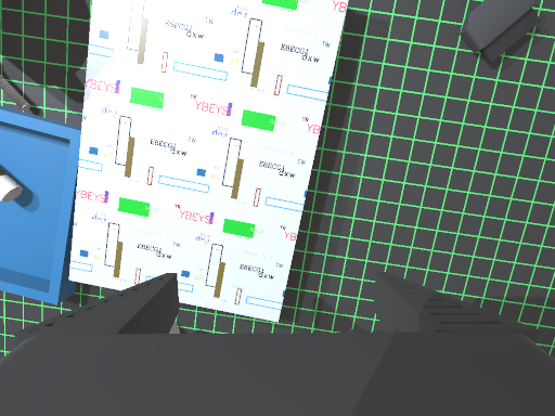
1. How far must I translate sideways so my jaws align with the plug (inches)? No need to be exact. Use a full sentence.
In the left-right direction, the plug is displaced from the claw by 5 in to the right.
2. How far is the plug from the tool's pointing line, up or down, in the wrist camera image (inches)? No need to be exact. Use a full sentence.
On the wrist cam picture, the plug is away from where the fingers aim, vertically, by 5 in up.
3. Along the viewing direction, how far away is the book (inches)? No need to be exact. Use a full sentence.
The z-distance from the camera to the book is 8 in.
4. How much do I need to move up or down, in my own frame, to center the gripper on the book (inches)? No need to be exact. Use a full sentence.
In the wrist camera image, the vertical offset of the book from the gripper's pointing line is 2 in up.
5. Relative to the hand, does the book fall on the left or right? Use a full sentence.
The book lies to the gripper's left.
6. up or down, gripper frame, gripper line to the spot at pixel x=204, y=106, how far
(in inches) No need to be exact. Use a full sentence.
In the gripper's frame, the spot at pixel x=204, y=106 sits relative to its pointing line, up or down, at 3 in up.
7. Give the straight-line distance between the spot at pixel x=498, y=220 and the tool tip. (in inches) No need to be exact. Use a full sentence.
From the fingertips, the distance to the spot at pixel x=498, y=220 comes to 7 in.
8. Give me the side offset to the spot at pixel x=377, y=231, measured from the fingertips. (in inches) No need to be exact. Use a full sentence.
Measured left/right from the fingertips, the spot at pixel x=377, y=231 sits 3 in to the right.
